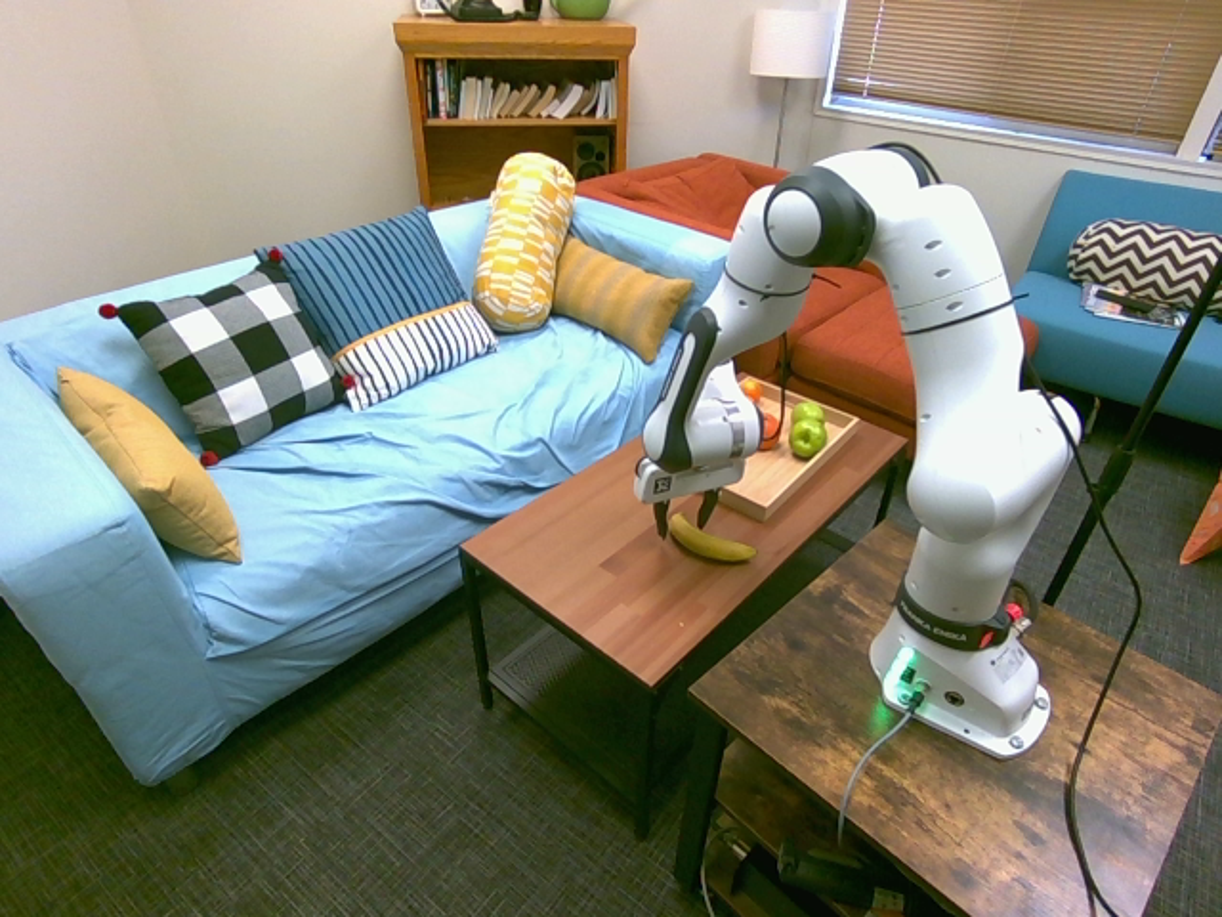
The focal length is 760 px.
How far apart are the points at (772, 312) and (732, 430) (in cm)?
19.7
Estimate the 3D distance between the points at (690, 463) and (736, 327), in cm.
20.5
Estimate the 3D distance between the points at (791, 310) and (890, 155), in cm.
21.4
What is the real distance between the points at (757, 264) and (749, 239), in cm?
3.3
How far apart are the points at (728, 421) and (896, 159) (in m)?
0.407
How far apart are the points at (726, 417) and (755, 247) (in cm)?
25.8
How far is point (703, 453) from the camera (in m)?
1.067
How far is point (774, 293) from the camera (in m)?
0.944
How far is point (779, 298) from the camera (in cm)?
94.9
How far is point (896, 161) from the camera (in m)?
0.820
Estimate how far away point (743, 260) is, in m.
0.953
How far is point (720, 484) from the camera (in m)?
1.307
